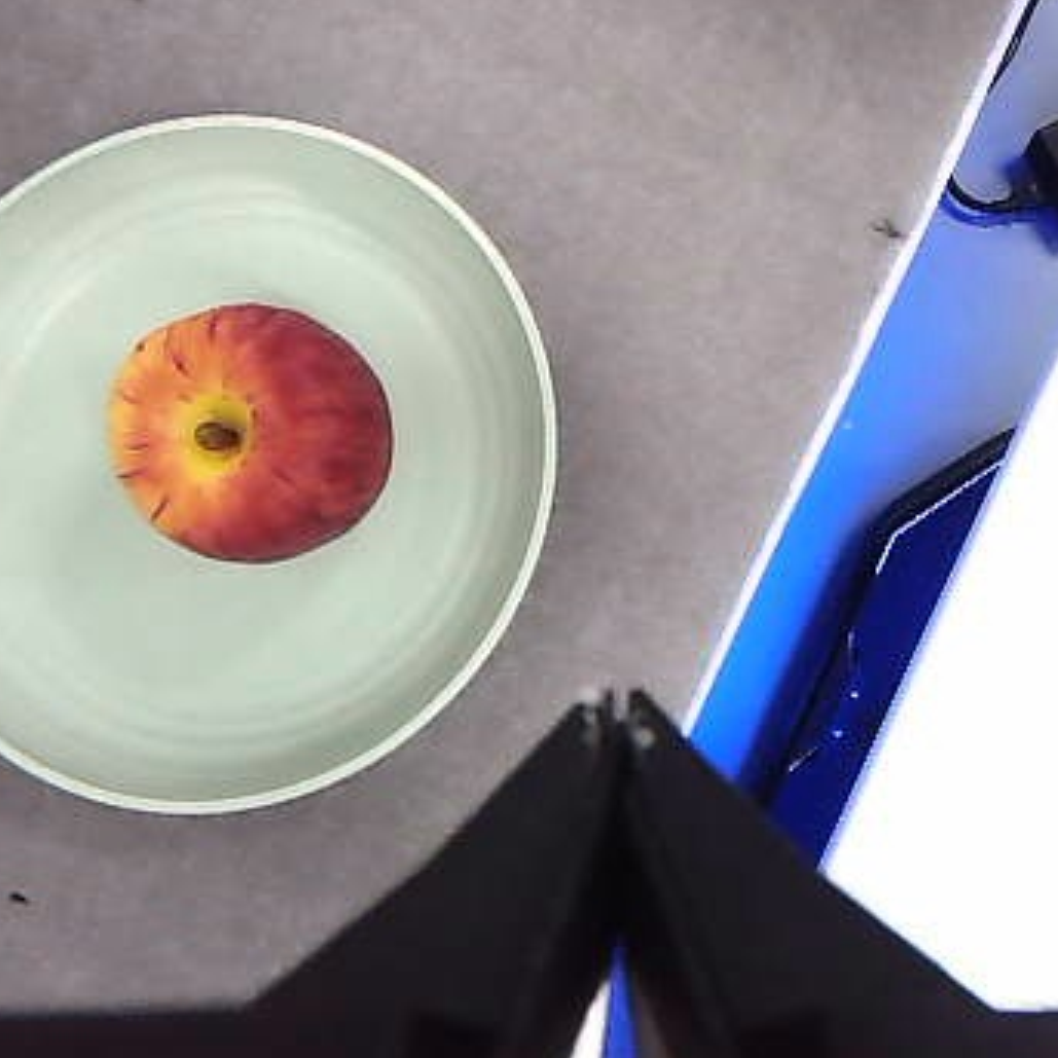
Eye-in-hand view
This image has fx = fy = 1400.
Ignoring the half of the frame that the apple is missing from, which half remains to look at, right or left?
left
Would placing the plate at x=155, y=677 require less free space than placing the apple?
no
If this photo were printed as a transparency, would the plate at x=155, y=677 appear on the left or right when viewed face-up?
left
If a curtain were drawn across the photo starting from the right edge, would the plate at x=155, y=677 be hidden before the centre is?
no
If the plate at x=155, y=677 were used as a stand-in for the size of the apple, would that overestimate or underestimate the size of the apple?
overestimate
